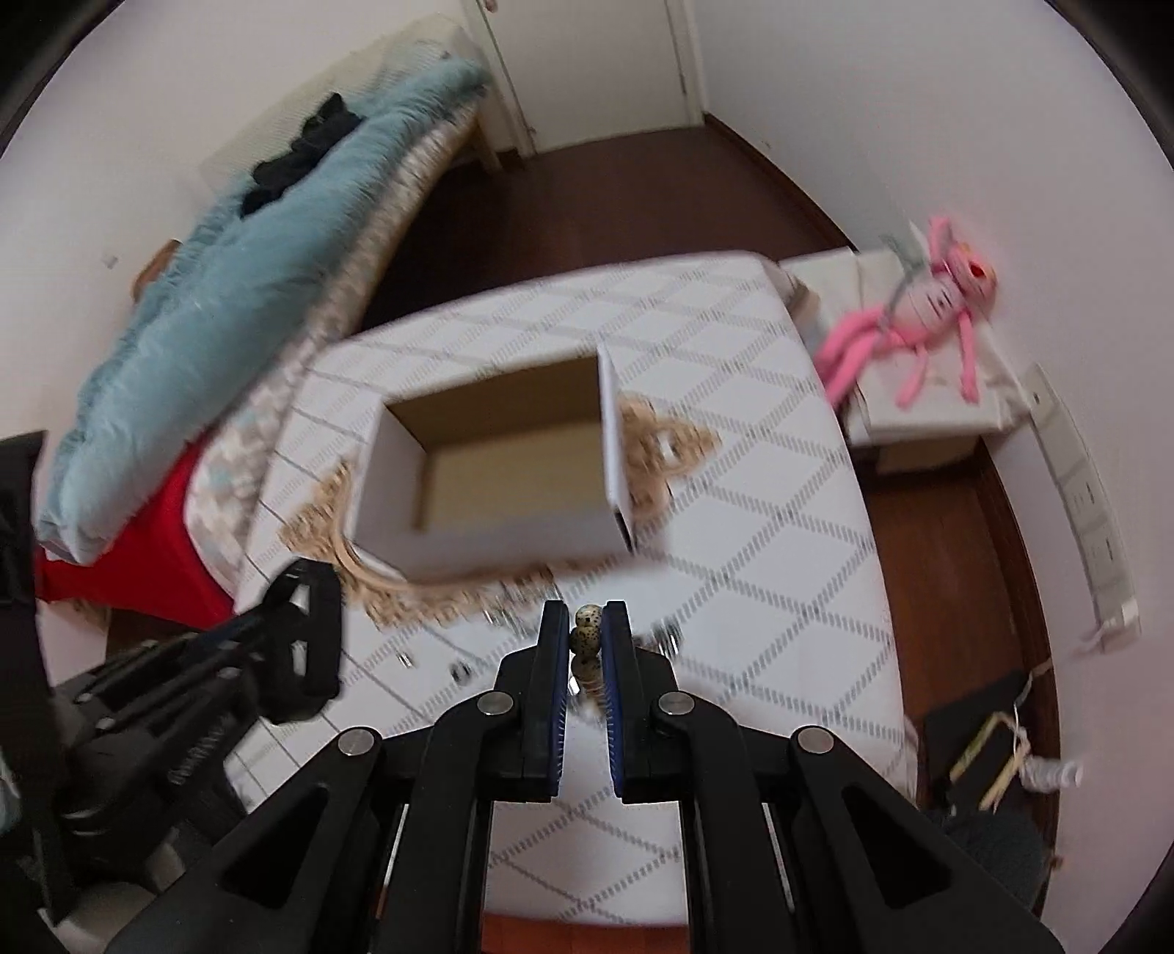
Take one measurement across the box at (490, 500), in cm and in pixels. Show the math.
Physical size ≈ 13.7 cm
Opposite edges: (473, 381), (500, 569)
Size in pixels = √((500 − 473)² + (569 − 381)²) = 190 px
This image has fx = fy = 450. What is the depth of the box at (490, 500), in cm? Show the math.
Distance = focal length × physical size ÷ size in pixels = 450 × 13.7 ÷ 190 = 32.4 cm
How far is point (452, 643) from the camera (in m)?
0.29
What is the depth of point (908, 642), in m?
0.57
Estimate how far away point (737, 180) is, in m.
1.28
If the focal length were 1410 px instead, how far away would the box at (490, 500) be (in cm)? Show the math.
Distance = focal length × physical size ÷ size in pixels = 1410 × 13.7 ÷ 190 = 101.7 cm
